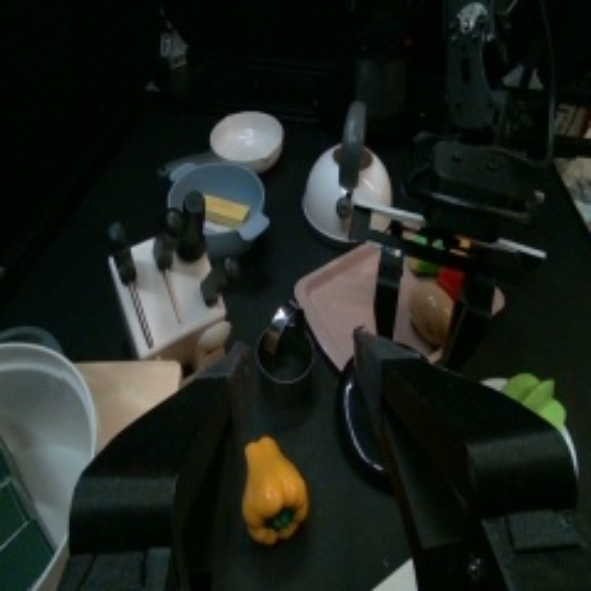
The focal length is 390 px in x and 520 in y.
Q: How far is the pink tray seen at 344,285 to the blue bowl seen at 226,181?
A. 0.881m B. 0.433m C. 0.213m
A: C. 0.213m
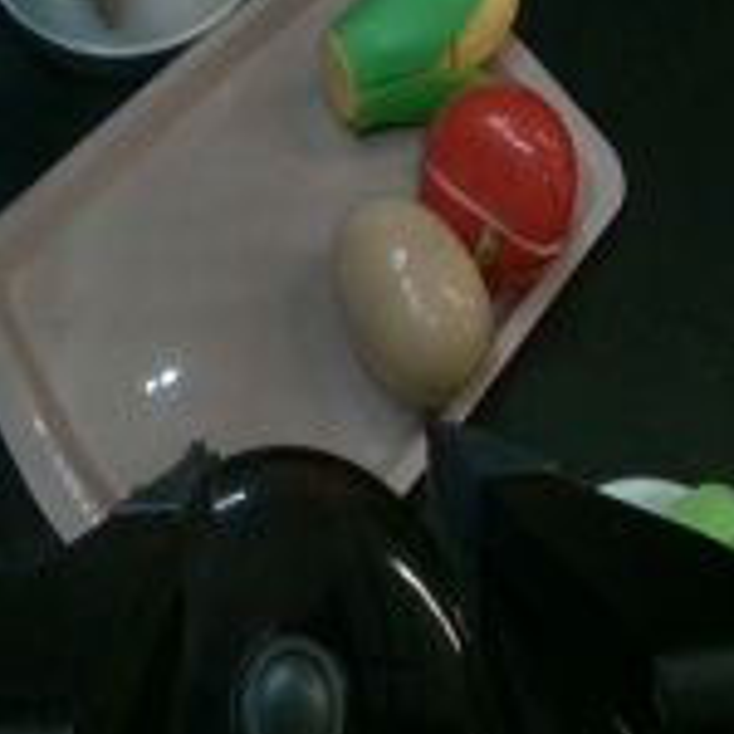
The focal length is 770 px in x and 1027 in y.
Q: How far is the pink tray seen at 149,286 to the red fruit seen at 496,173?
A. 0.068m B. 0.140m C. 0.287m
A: B. 0.140m
